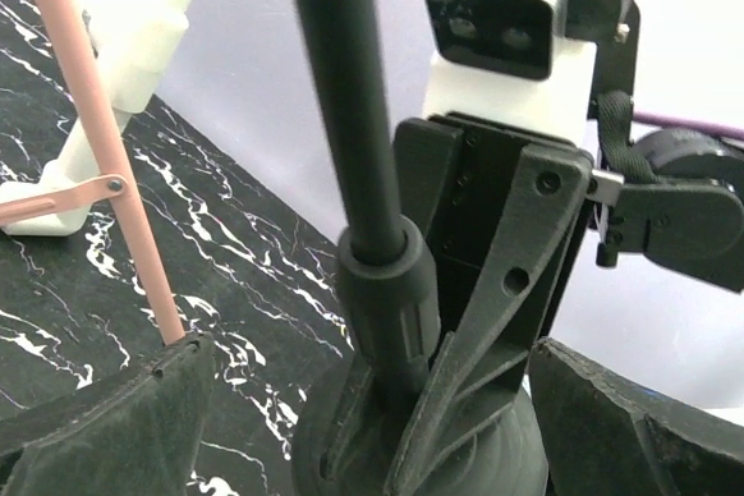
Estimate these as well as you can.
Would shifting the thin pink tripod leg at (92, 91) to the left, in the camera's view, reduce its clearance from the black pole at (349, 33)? no
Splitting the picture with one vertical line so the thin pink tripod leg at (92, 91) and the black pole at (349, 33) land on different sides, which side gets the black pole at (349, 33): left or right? right
